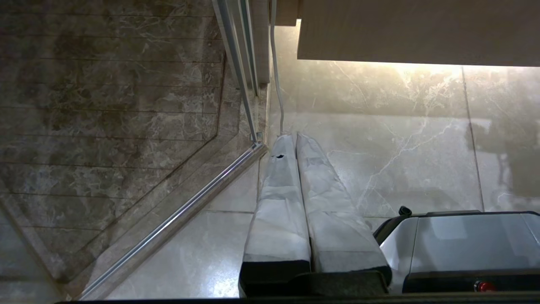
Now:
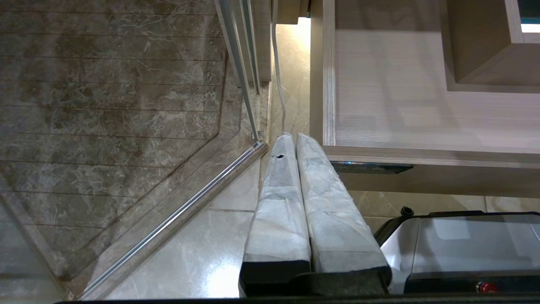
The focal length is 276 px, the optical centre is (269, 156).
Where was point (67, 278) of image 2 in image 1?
[64, 280]
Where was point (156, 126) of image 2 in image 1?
[154, 128]
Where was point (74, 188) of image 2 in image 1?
[72, 189]
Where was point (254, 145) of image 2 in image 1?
[252, 146]
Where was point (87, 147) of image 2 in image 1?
[86, 148]
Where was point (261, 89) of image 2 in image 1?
[260, 91]
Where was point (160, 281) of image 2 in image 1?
[158, 283]
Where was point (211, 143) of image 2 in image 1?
[210, 144]
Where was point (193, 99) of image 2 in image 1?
[192, 100]
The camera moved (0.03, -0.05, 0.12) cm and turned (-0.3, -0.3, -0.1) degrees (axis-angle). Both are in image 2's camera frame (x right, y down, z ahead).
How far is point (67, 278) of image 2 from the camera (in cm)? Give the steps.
Same point in image 1: (64, 280)
Lens distortion: small
With the camera's turn undone = (64, 280) rotated by (0.3, 0.3, 0.1) degrees = (66, 277)
Disparity in x = 66 − 67 = -1 px, too small to triangulate
Estimated depth ≈ 65.9 cm
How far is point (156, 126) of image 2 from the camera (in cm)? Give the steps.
Same point in image 1: (154, 128)
Lens distortion: small
With the camera's turn undone = (154, 128) rotated by (0.3, 0.3, 0.1) degrees = (156, 126)
Disparity in x = 156 − 156 = 0 px, too small to triangulate
Estimated depth ≈ 74.6 cm
